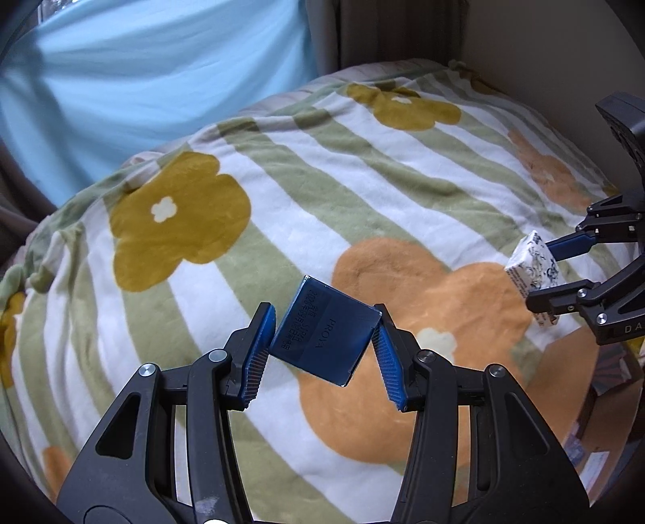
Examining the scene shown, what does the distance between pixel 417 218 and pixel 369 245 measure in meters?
0.09

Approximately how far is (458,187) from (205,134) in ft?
1.56

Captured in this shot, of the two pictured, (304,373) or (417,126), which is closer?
(304,373)

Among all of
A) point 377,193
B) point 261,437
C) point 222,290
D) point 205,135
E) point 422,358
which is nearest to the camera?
point 422,358

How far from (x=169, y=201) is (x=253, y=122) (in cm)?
23.4

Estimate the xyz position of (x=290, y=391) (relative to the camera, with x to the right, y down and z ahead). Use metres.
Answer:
(-0.032, 0.139, 0.215)

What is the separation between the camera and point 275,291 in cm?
26.2

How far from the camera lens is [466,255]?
27.8cm

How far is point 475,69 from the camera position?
693 millimetres

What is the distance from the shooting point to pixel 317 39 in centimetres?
61.6

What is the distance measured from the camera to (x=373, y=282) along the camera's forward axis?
0.27 m

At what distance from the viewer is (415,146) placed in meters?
0.40

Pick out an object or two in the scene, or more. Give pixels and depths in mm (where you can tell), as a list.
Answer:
- light blue sheet [141, 80]: 459 mm
- tissue pack [532, 266]
- wall [544, 40]
- flowered blanket [282, 193]: 343 mm
- small dark blue box [324, 332]: 98 mm

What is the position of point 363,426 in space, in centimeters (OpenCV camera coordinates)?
(3.9, 16.7, 19.1)

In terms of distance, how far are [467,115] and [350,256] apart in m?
0.50

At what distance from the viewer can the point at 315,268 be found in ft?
0.91

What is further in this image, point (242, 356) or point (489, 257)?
point (489, 257)

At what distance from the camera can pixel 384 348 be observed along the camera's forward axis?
0.299 ft
